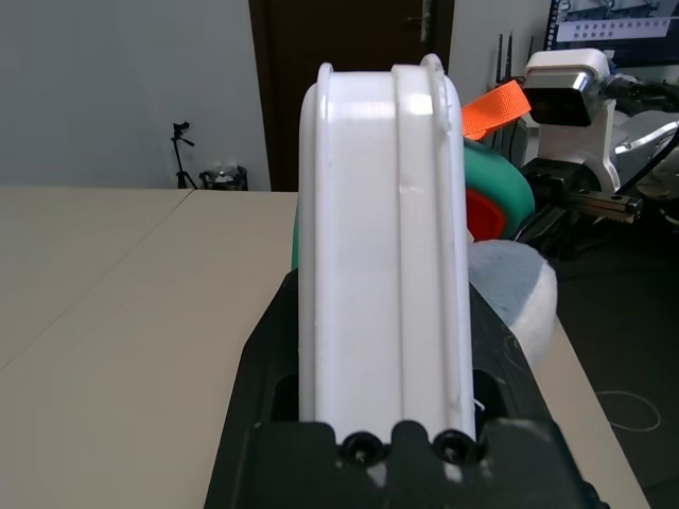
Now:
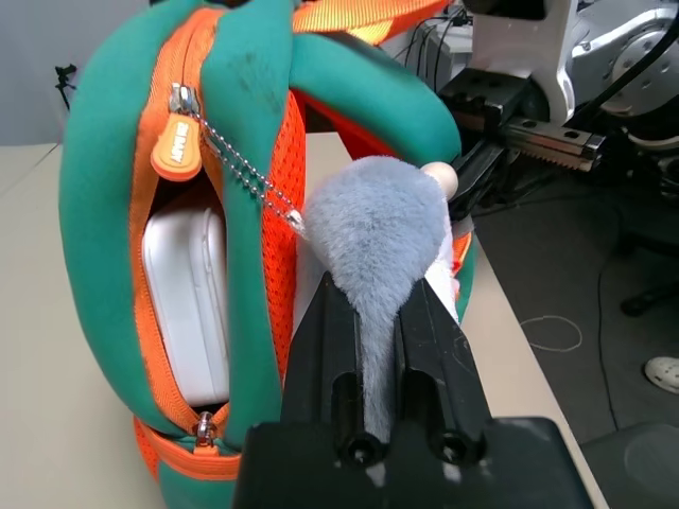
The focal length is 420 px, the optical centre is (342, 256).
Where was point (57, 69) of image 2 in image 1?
[174, 125]
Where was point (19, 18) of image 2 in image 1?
[154, 86]
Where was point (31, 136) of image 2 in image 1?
[145, 179]
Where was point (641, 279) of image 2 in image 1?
out of view
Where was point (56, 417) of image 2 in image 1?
[214, 388]
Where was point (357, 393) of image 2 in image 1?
on the gripper
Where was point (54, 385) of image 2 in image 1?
[211, 367]
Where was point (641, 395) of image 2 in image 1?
out of view
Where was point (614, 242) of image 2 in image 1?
out of view
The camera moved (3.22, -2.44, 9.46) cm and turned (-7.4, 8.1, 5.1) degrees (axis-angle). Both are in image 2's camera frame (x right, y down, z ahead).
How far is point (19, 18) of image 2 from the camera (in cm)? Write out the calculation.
In image 1: (154, 86)
Lens distortion: small
Without the rotation = (154, 86) rotated by (7.4, -8.1, -5.1) degrees = (42, 24)
Shift in x = 42 − 19 = 23 px
Pixels from centre = 42 − 342 = -300 px
Depth = (focal length × move right − pixels from centre × move ahead) ÷ shift = (420 × 3.22 − (-300) × 9.46) ÷ 23 = (1352.4 − (-2838)) ÷ 23 = 4190.4 ÷ 23 = 182.2 cm
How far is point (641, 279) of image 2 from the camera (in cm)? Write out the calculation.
In image 1: out of view, so can't triangulate
Depth ≈ 165.3 cm
